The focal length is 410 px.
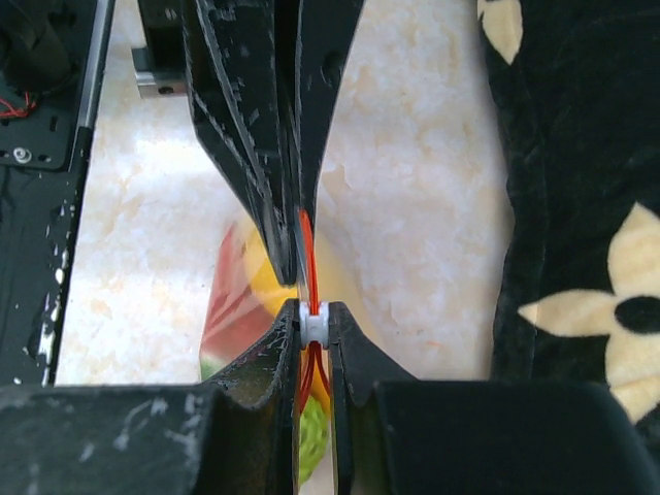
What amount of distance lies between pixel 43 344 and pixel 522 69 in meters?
0.515

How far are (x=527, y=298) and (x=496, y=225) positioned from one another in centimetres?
11.5

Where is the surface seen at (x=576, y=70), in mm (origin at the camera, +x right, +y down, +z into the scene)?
(215, -156, 347)

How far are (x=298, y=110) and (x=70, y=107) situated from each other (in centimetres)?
36.4

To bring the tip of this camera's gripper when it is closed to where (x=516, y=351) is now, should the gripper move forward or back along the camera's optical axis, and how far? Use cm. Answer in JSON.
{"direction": "forward", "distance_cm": 20.7}

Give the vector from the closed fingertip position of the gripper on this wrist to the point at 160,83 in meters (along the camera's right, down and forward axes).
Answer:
(-0.063, -0.086, 0.009)

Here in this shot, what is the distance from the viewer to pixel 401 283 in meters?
0.420

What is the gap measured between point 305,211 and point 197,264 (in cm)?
27.3

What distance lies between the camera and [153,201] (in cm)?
39.1

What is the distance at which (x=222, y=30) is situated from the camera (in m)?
0.105

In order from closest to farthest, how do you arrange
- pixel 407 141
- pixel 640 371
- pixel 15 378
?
pixel 640 371
pixel 15 378
pixel 407 141

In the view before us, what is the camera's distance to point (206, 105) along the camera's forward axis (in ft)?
0.495

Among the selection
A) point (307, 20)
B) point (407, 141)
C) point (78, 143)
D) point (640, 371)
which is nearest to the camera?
point (307, 20)

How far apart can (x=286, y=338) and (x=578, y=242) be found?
1.040 feet

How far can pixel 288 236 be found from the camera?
0.146 metres

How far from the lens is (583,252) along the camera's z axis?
0.327 metres

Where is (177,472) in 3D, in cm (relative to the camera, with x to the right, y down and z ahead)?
(-1.1, 1.6, 2.9)

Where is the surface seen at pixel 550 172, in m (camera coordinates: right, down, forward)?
(0.202, -0.071, 0.367)

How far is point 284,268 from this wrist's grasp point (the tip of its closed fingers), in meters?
0.019

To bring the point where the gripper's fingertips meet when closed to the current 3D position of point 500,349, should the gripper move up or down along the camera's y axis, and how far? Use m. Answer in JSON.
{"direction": "down", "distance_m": 0.070}

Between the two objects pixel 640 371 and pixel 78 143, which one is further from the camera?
pixel 78 143

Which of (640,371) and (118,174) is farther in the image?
(118,174)

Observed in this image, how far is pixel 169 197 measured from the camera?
1.294ft

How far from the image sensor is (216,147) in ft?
0.551

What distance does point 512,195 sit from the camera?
401mm

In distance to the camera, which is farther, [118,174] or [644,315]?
[118,174]

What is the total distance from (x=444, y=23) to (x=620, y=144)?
26.8 cm
